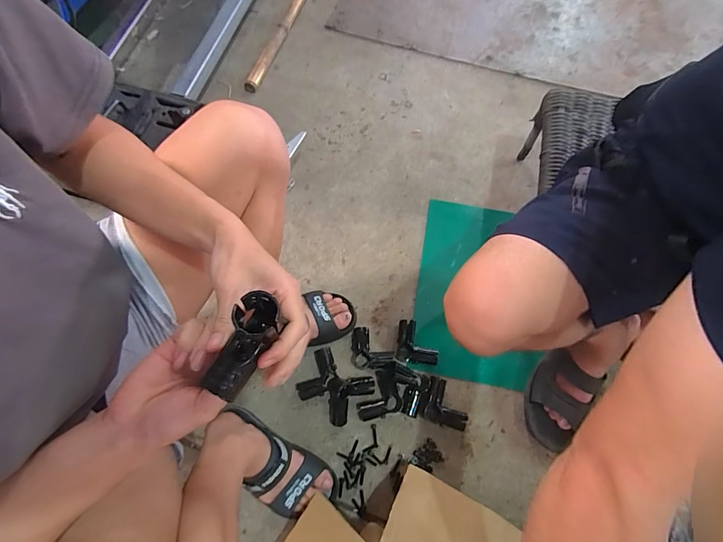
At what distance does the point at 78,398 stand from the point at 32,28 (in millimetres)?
317

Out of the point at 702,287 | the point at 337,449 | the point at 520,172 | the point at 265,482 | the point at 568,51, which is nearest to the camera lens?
the point at 702,287

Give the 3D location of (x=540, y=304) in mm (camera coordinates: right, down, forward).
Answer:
(194, 37, 414)

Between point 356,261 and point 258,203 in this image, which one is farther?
point 356,261

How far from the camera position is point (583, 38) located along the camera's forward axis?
109.4 centimetres

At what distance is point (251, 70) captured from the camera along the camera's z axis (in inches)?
39.62

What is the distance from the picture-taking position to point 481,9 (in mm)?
1129

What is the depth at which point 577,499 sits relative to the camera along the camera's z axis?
0.35 metres

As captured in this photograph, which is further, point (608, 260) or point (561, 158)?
point (561, 158)

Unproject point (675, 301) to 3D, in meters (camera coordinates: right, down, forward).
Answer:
(0.252, 0.025, 0.306)

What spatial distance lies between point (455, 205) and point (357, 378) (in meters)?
0.47

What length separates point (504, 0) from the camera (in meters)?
1.15

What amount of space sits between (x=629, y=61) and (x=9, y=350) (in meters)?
1.43

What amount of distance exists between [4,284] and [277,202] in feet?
1.05

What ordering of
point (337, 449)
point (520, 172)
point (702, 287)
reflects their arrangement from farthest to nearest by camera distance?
point (520, 172) → point (337, 449) → point (702, 287)

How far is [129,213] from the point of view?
39.8 centimetres

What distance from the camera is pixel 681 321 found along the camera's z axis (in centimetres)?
29.5

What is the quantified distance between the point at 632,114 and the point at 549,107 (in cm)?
21.0

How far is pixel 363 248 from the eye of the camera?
865 millimetres

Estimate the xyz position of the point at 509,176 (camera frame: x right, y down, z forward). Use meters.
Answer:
(0.368, -0.235, 0.943)

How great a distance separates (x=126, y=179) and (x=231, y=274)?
0.15m

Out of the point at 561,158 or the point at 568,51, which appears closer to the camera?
the point at 561,158

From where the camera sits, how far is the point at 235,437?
1.997 ft
